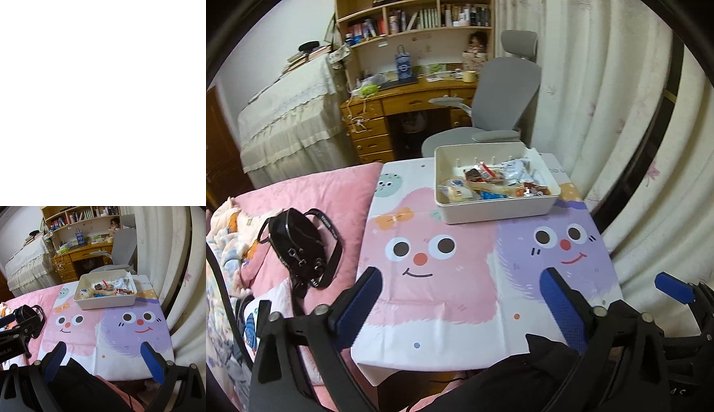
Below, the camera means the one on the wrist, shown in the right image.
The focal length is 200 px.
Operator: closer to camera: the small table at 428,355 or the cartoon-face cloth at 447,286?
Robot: small table
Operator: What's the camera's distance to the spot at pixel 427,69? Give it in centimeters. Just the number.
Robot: 138.8
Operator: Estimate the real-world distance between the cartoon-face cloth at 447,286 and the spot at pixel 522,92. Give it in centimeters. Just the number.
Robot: 87.1
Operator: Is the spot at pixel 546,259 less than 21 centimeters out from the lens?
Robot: No
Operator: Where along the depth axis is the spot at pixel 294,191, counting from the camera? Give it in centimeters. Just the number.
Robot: 80.8
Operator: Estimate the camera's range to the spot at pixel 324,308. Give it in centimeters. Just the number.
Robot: 6.7
